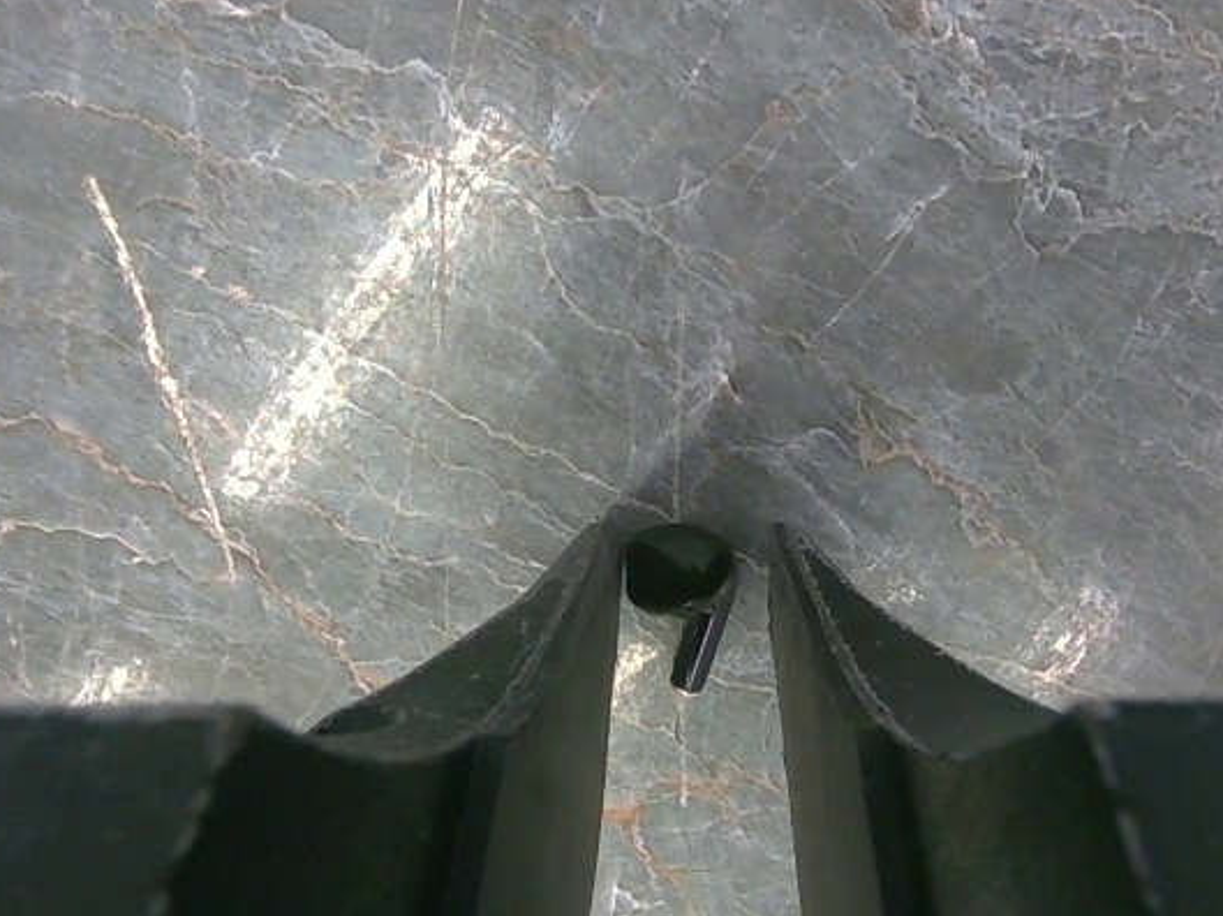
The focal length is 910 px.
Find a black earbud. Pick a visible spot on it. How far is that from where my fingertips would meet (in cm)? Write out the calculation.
Where the fingertips would meet: pixel (693, 547), depth ≈ 14.9 cm
Black earbud: pixel (676, 563), depth ≈ 14.9 cm
Ahead = object depth − fingertip depth = 14.9 − 14.9 = 0.0 cm
Right of the fingertips ≈ -0.3 cm
Down from the fingertips ≈ 0.3 cm
Total distance = √(ahead² + right² + down²) = √(0.0² + (-0.3)² + 0.3²) = 0.4 cm
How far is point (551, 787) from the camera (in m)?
0.08
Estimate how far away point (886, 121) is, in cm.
13.7
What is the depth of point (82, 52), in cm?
13.5
